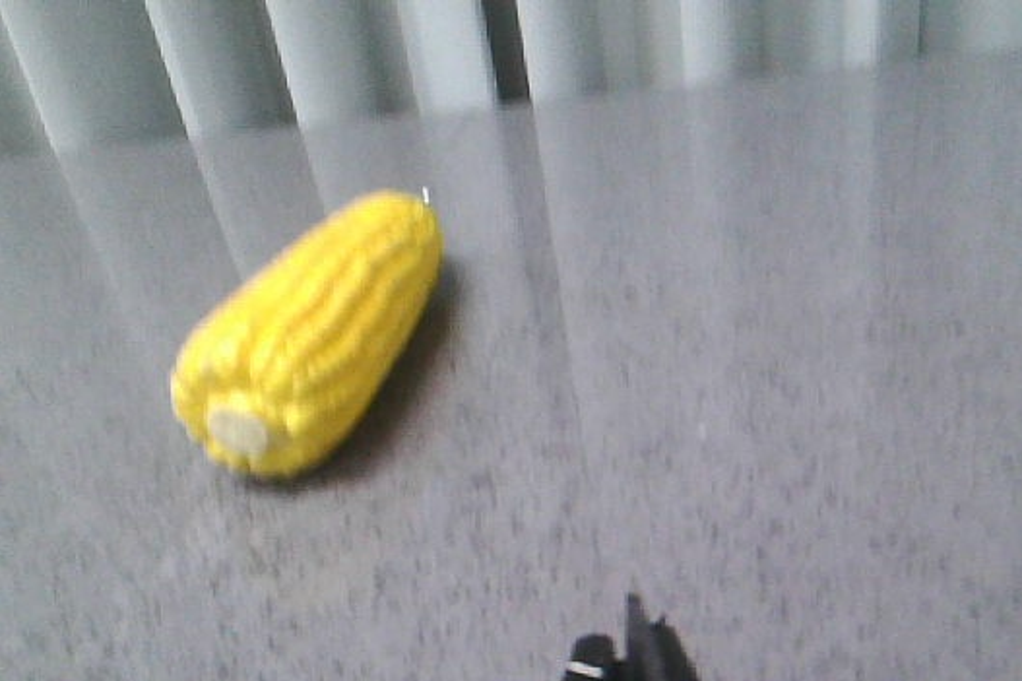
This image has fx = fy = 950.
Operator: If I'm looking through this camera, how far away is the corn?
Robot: Estimated at 0.277 meters.
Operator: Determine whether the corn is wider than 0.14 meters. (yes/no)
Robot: No.
